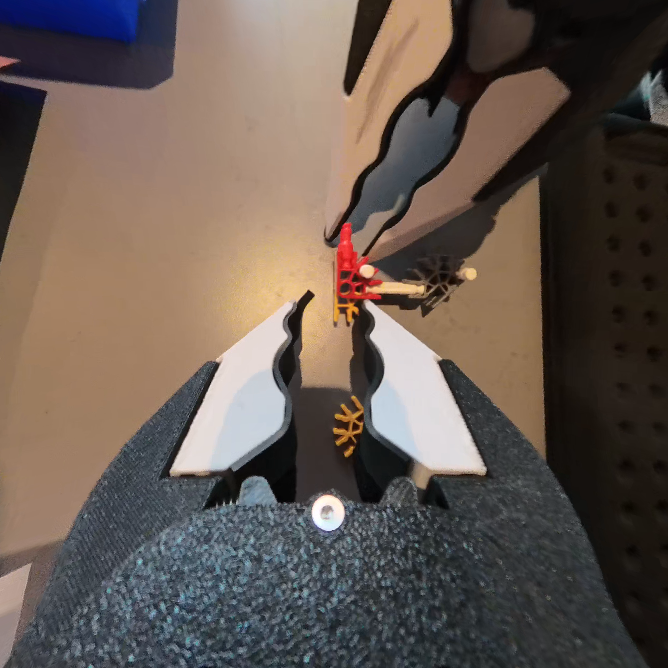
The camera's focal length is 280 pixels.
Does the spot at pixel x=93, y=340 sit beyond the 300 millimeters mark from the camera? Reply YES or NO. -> NO
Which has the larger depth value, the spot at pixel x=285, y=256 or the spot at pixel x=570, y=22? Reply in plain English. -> Looking at the spot at pixel x=285, y=256 and the spot at pixel x=570, y=22, the one further back is the spot at pixel x=285, y=256.
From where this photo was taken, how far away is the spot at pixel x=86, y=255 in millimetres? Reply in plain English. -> The spot at pixel x=86, y=255 is at a depth of 150 millimeters.
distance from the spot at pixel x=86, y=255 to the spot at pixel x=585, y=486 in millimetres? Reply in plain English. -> Taking depth into account, the spot at pixel x=86, y=255 and the spot at pixel x=585, y=486 are 301 millimeters apart.
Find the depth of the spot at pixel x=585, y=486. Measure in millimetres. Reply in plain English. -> The spot at pixel x=585, y=486 sits 156 millimeters from the camera.
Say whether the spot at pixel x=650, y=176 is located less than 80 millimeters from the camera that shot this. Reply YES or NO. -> NO
